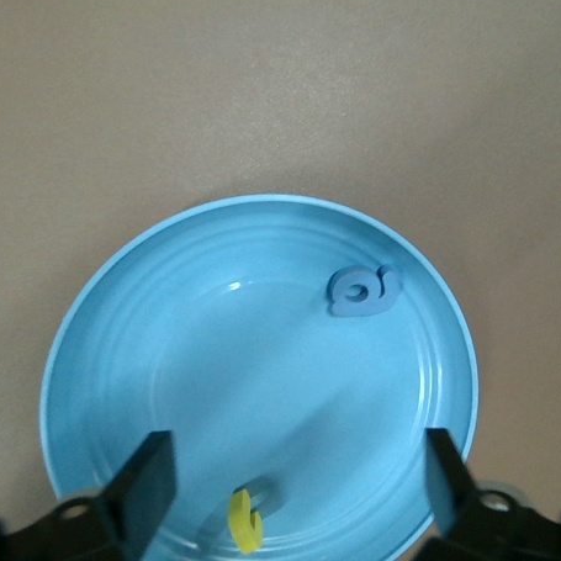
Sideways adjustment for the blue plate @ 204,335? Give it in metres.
0.050 m to the left
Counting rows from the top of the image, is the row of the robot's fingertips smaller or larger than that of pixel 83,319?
larger
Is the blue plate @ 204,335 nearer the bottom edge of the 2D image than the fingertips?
no
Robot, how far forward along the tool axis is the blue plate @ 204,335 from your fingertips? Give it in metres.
~0.069 m
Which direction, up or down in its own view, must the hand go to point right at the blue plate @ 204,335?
up
